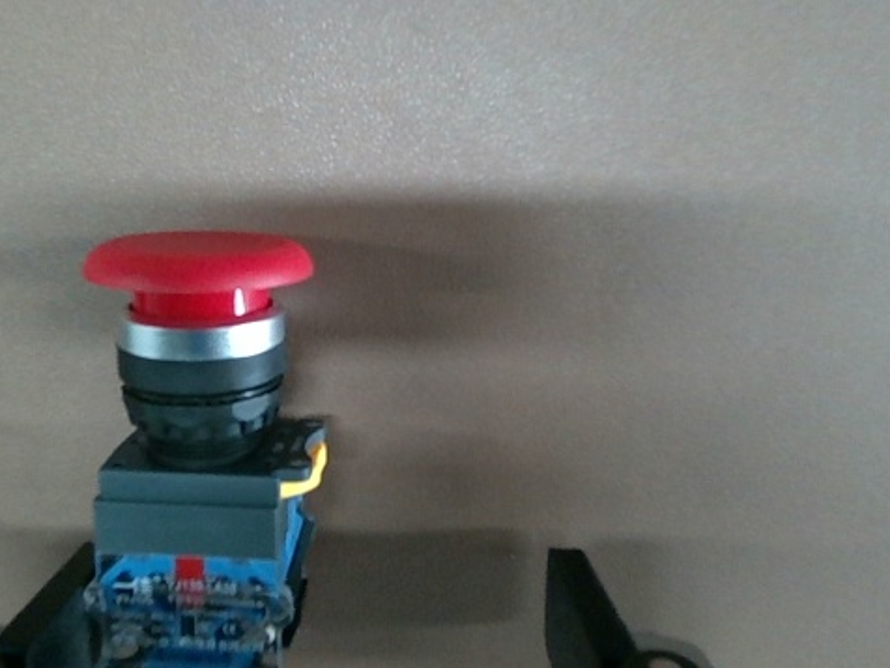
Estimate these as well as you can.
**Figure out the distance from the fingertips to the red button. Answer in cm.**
8.3

